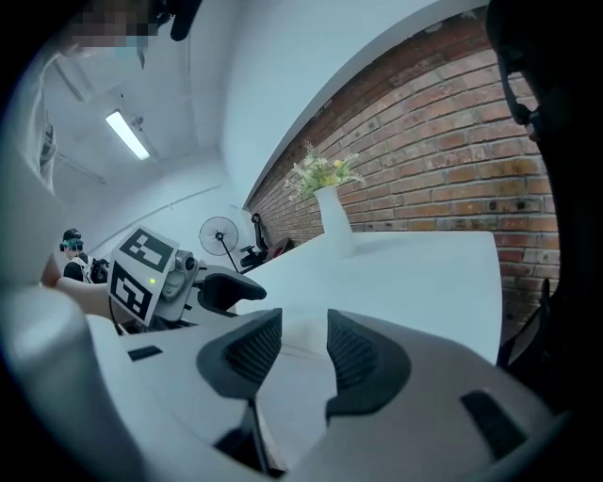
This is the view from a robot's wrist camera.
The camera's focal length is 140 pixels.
**Question:** What's the z-distance of point (327, 190) from the camera? Reply in plain English.
**Answer:** Somewhere near 16.3 inches.

**Question:** What's the z-distance of point (405, 285) from the camera? Reply in plain English.
**Answer:** Somewhere near 9.3 inches.

**Question:** What's the z-distance of point (384, 127) from the camera? Reply in plain English.
**Answer:** Somewhere near 17.6 inches.

**Question:** What's the z-distance of point (178, 206) from the camera? Reply in plain English.
**Answer:** Somewhere near 97.9 inches.

**Question:** What's the z-distance of point (196, 200) from the camera? Reply in plain English.
**Answer:** Somewhere near 104.7 inches.

**Question:** What's the z-distance of point (249, 133) from the camera? Reply in plain English.
**Answer:** Somewhere near 46.4 inches.

**Question:** In this picture, how far from the camera is point (187, 204)? Reply in plain English.
**Answer:** That's 101.6 inches.

